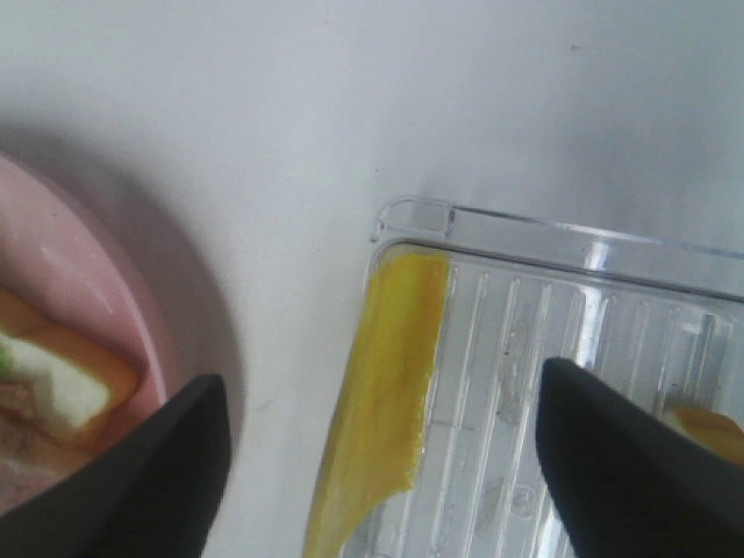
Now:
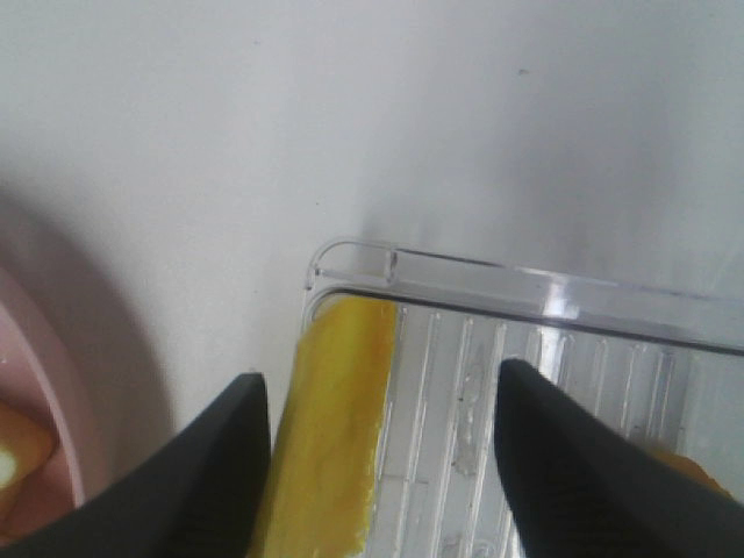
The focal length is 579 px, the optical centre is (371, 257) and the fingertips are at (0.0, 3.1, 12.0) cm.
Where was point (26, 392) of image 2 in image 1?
[124, 339]
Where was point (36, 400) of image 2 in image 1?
[131, 344]
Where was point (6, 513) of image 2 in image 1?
[95, 438]
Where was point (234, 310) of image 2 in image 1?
[300, 265]
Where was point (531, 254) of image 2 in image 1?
[579, 214]
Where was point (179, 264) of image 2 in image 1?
[251, 223]
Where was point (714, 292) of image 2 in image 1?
out of view
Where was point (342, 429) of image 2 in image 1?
[397, 375]
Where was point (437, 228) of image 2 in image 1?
[492, 188]
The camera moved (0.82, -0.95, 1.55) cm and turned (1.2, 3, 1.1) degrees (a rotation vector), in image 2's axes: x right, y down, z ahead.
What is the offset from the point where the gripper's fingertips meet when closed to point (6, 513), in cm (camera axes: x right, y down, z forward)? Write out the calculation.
Match in image 1: (95, 438)
Lens distortion: small
With the camera's turn undone = (95, 438) rotated by (-1.2, -3, -1.1) degrees = (59, 462)
Disparity in x = 59 - 6 = 53 px
Pixels from centre = 59 - 371 = -312 px
Depth = (focal length * move right - pixels from centre * move ahead) / disparity = (579 * 0.82 - (-312) * 1.55) / 53 = (474.78 - (-483.6)) / 53 = 958.38 / 53 = 18.1 cm
Right of the camera: about -11.3 cm
Down from the camera: about 7.9 cm
Offset = (right, down, depth) - fingertips = (-11.3, 7.9, 18.1) - (0.0, 3.1, 12.0) = (-11.3, 4.8, 6.1) cm
Between the fingers? no
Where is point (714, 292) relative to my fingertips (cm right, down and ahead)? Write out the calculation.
Match in image 1: out of view, so can't triangulate
Depth by eye: about 19.4 cm
Right of the camera: about 11.3 cm
Down from the camera: about 1.1 cm
Offset = (right, down, depth) - fingertips = (11.3, 1.1, 19.4) - (0.0, 3.1, 12.0) = (11.3, -2.0, 7.4) cm
Between the fingers? no
